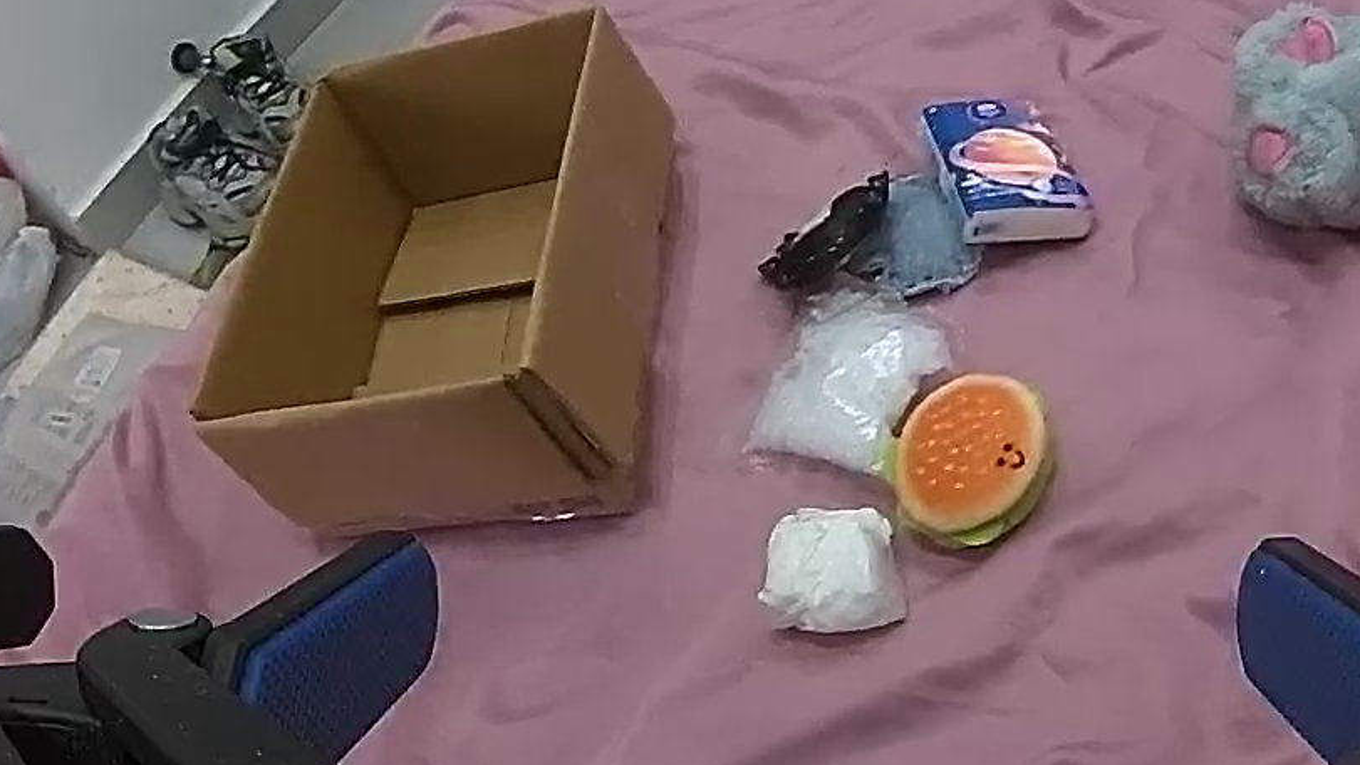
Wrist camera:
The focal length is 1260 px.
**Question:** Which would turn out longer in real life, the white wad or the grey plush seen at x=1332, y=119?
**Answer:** the grey plush

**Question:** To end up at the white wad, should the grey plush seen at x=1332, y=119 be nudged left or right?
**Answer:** left

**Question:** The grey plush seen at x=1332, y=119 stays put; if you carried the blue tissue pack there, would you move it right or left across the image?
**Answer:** right

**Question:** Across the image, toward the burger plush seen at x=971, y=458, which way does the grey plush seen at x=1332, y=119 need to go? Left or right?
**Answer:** left

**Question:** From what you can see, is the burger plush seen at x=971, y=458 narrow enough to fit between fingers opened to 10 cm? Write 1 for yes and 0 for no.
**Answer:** 1

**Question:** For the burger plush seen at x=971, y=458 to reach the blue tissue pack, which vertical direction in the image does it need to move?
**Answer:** up

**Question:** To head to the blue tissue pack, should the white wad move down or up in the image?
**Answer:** up

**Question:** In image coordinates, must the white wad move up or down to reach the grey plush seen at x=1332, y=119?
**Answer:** up

